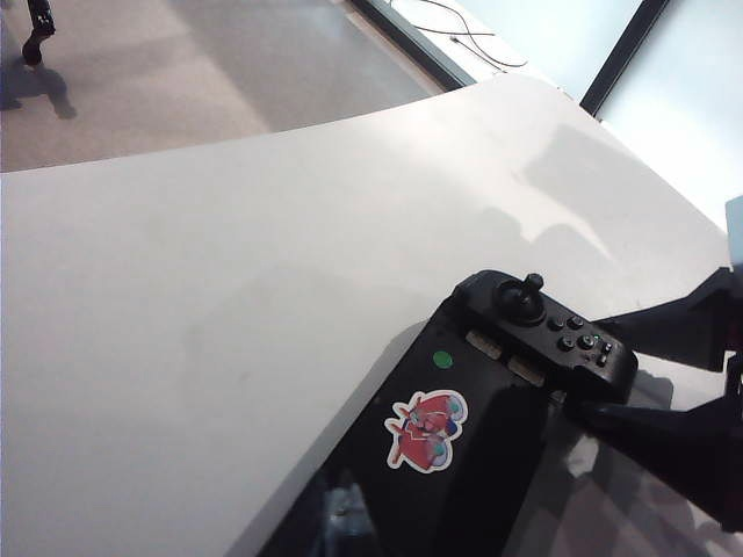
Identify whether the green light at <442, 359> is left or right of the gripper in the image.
right

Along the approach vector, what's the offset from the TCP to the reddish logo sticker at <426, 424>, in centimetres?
12.4

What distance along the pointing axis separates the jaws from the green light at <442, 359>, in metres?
0.157

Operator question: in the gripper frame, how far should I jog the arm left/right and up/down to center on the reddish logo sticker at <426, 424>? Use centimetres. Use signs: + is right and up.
(3.0, -10.4)

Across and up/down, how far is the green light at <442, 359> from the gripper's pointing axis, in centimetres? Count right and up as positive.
(4.0, -9.1)

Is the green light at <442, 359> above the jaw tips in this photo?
yes

